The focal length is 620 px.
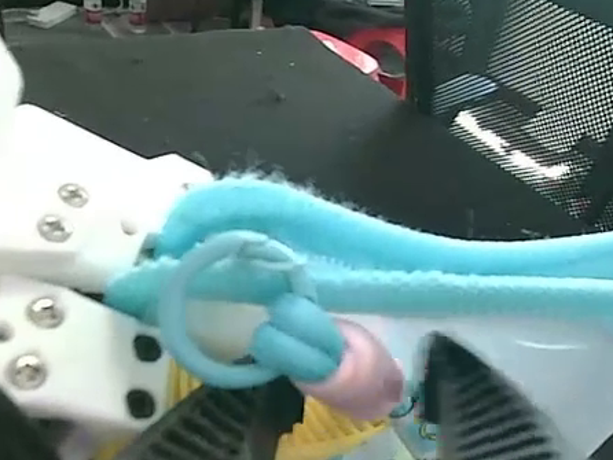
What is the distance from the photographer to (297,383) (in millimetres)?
115

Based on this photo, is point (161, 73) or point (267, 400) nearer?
point (267, 400)

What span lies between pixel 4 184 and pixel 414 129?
496 mm

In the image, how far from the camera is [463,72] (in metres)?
0.589

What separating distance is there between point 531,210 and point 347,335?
417 mm

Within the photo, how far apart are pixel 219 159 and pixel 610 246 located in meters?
0.389

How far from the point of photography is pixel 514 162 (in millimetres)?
573

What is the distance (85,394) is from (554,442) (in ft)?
0.248

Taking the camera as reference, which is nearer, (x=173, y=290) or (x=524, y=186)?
(x=173, y=290)

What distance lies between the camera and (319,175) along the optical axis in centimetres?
49.8

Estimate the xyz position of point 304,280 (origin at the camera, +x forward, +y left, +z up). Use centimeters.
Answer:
(12.0, 0.0, -1.0)

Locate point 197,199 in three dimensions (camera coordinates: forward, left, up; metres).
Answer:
(0.127, 0.022, 0.006)

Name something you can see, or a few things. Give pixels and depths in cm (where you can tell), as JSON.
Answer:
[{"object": "knot", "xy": [249, 323], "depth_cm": 12.2}, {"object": "pouch", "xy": [510, 283]}]

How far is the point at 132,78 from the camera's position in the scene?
22.67 inches

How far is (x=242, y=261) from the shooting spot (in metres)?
0.119

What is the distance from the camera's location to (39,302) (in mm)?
109

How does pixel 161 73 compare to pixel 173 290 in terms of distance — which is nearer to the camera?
pixel 173 290

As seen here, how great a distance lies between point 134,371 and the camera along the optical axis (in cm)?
11.3
